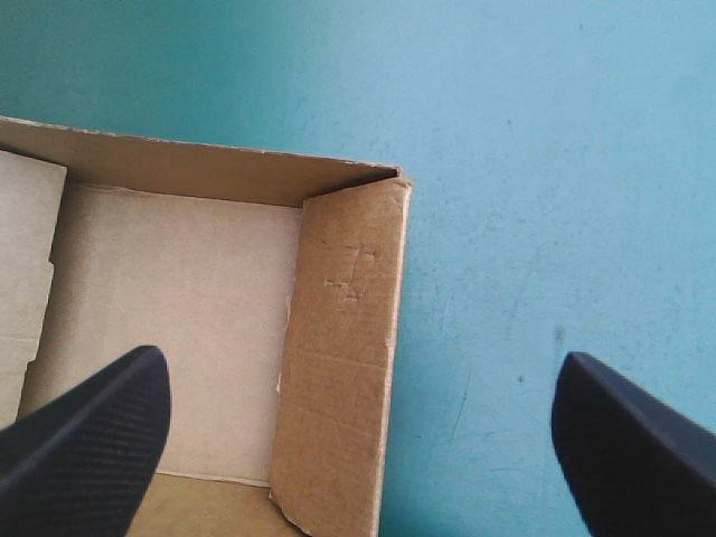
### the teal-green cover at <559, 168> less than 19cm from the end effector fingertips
No

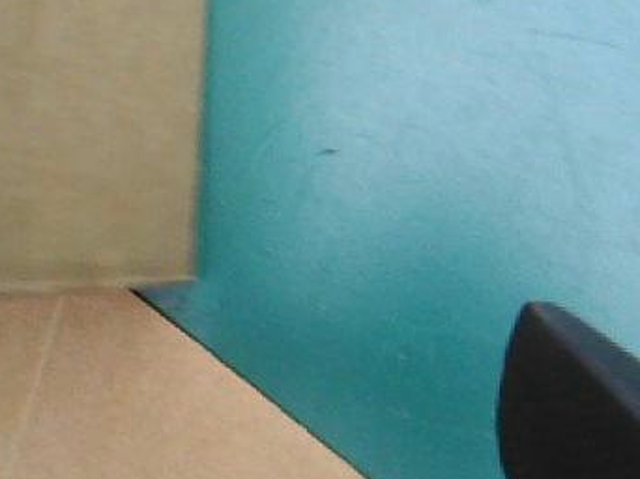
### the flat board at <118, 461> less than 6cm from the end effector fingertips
No

